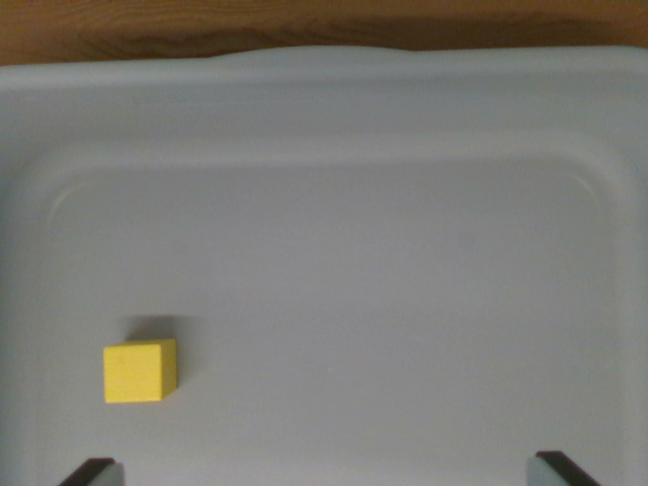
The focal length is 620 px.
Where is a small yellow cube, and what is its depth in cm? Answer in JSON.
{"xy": [140, 370], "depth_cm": 47.6}
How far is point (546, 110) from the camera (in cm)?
49.9
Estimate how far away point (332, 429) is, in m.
0.517
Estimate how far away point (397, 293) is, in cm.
52.2
